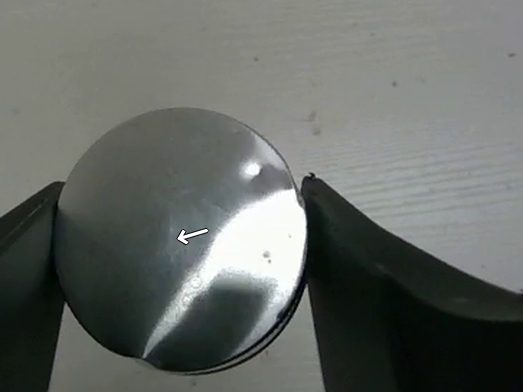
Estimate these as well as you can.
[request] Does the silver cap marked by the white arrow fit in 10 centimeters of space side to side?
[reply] yes
